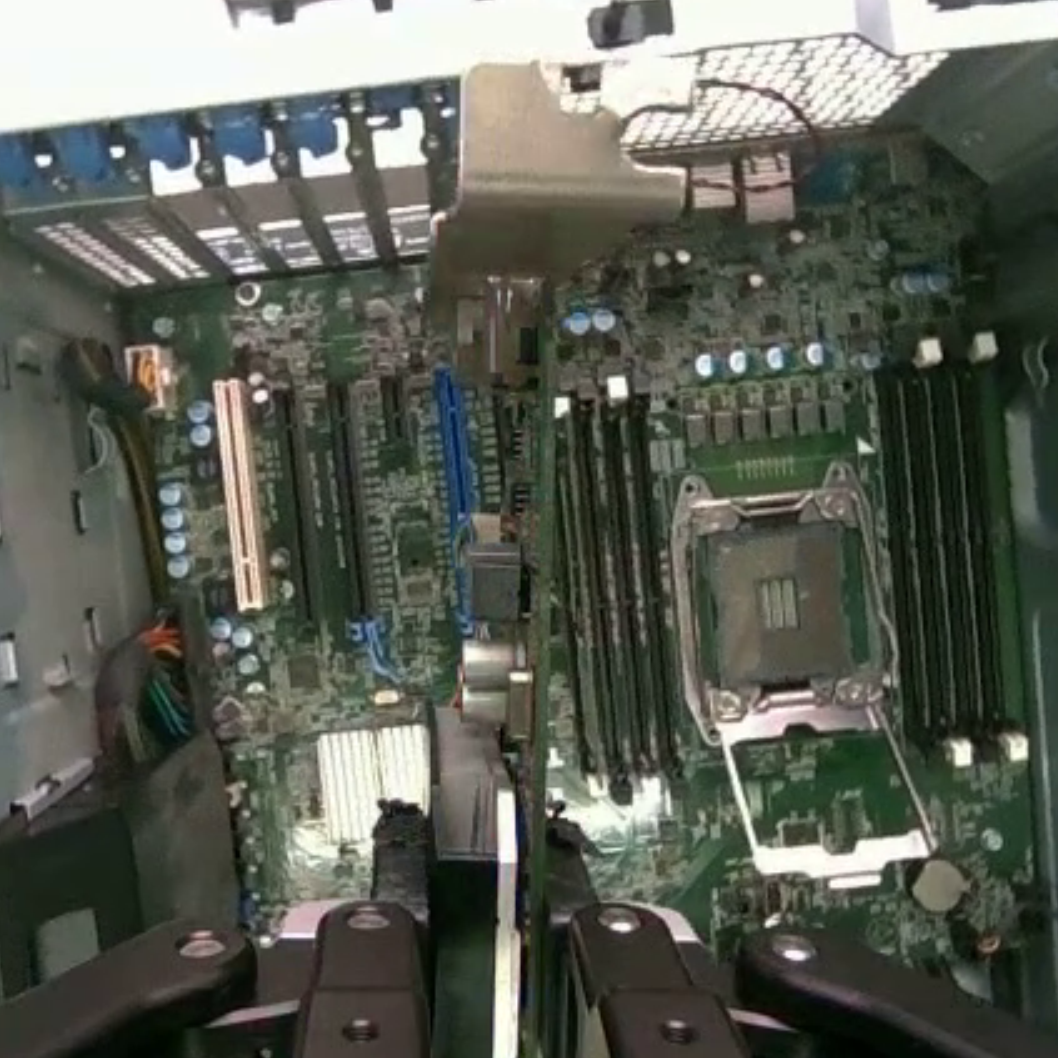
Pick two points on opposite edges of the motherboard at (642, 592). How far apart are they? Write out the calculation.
Real size ≈ 31.0 cm
Opposite edges: (195, 660), (1006, 537)
Size in pixels = √((1006 − 195)² + (660 − 537)²) = 820 px
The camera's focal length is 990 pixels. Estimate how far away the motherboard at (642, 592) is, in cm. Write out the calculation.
Depth = focal length × real size / size in pixels = 990 × 31.0 / 820 = 37.4 cm
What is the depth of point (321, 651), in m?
0.378
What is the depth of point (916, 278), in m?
0.363
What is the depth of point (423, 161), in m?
0.270
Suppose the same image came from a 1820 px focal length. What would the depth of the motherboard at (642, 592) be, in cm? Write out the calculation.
Depth = focal length × real size / size in pixels = 1820 × 31.0 / 820 = 68.8 cm
